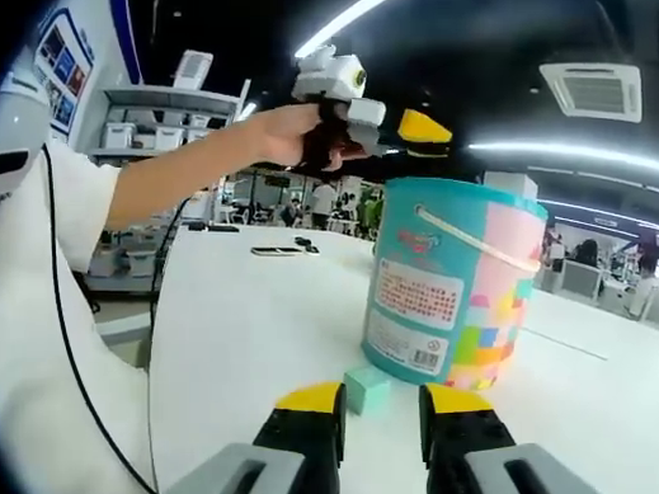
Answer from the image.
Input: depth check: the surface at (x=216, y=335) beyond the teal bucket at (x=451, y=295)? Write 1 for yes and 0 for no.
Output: 1
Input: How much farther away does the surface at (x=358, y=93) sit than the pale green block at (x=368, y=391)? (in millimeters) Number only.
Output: 98
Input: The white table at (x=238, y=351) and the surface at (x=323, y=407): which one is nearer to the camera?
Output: surface at (x=323, y=407)
